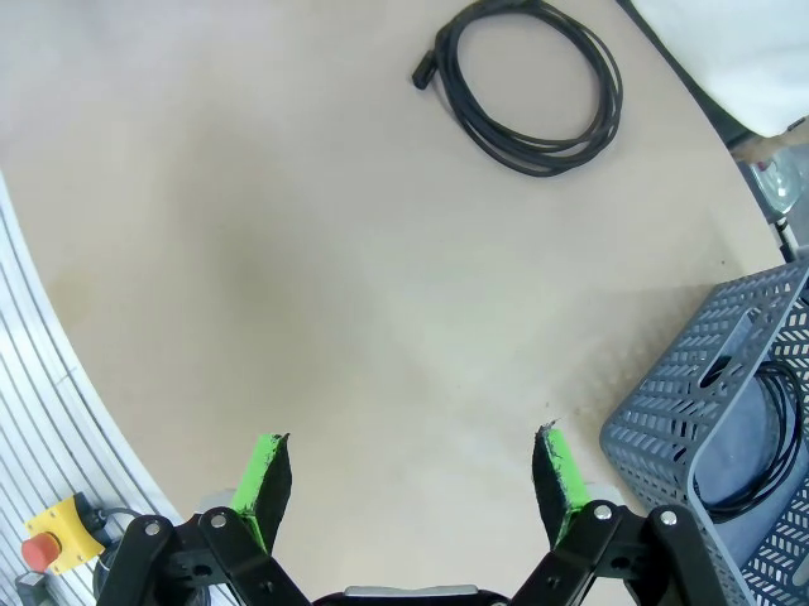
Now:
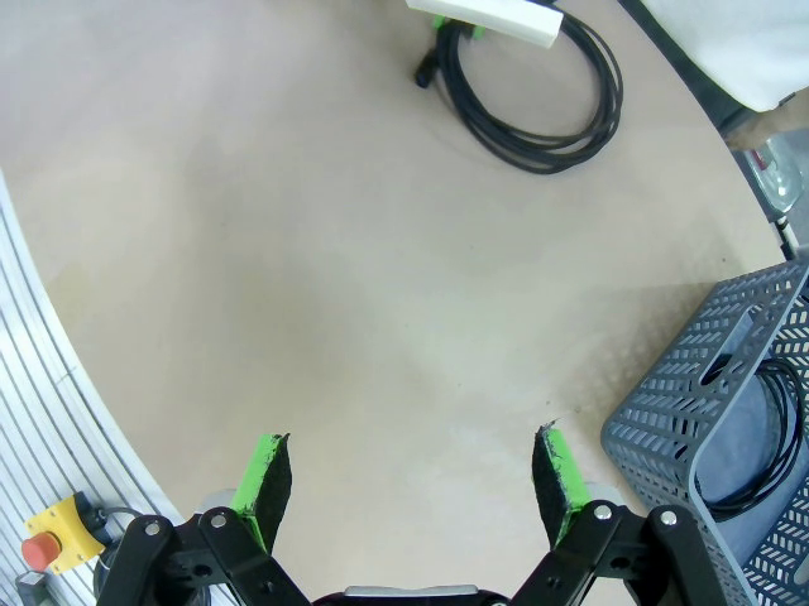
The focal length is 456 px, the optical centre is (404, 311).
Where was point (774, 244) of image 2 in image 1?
[773, 245]
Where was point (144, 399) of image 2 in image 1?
[144, 401]
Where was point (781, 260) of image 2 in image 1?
[781, 262]
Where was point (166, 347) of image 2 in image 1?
[165, 349]
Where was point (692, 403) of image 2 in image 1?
[690, 405]
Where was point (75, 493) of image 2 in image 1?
[75, 493]
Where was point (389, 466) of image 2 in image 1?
[388, 468]
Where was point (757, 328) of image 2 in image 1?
[757, 331]
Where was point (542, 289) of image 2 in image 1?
[541, 292]
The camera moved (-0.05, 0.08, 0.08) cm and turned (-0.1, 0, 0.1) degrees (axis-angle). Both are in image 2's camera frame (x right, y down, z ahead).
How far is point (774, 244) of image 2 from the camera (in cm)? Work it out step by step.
In image 1: (773, 245)
Lens distortion: too large to triangulate
Estimated depth ≈ 36.1 cm
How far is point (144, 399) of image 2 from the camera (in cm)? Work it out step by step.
In image 1: (144, 401)
Lens distortion: too large to triangulate
Estimated depth ≈ 29.4 cm
